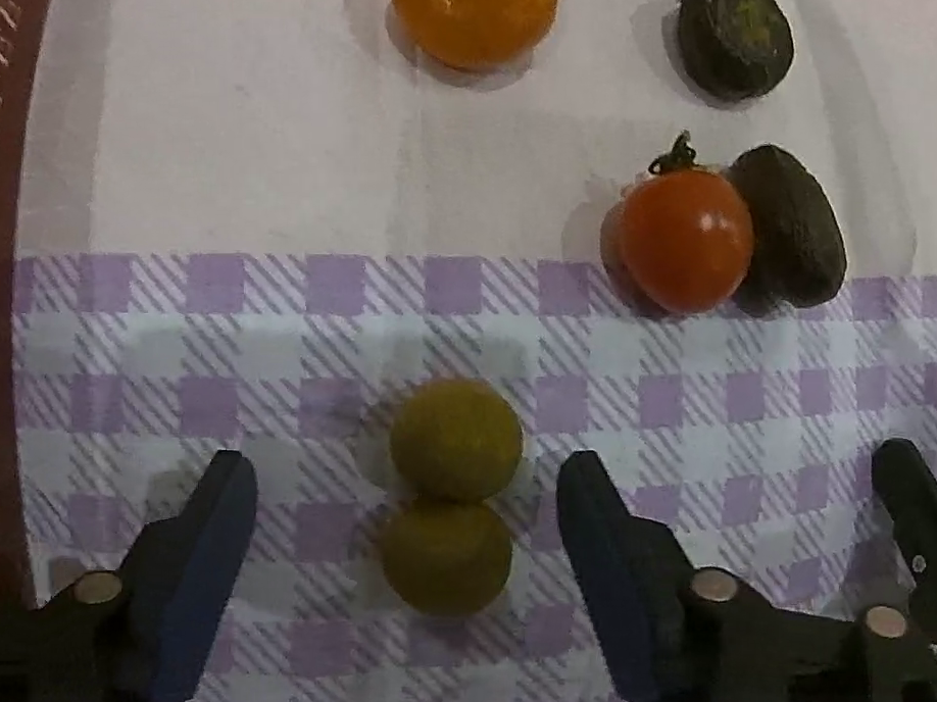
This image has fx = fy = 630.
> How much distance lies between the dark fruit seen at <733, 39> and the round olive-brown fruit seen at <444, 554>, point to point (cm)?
13.9 centimeters
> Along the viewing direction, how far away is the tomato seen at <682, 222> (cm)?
11.7 centimeters
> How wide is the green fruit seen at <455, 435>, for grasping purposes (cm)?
2.4 centimeters
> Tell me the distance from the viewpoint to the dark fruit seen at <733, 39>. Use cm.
13.5 centimeters
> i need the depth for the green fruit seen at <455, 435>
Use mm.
110 millimeters
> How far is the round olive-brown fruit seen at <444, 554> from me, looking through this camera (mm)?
107 millimeters
